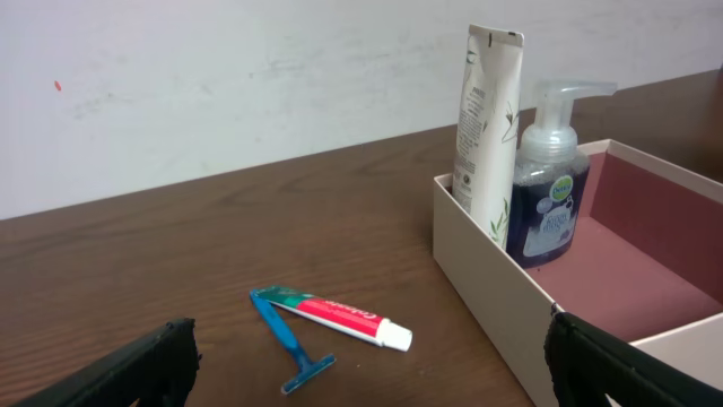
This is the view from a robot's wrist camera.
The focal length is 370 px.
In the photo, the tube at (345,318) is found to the left of the gripper.
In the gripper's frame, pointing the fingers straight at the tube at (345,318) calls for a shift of 1.5 centimeters left and 14.0 centimeters down.
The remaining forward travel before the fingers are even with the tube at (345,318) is 15.4 centimeters.
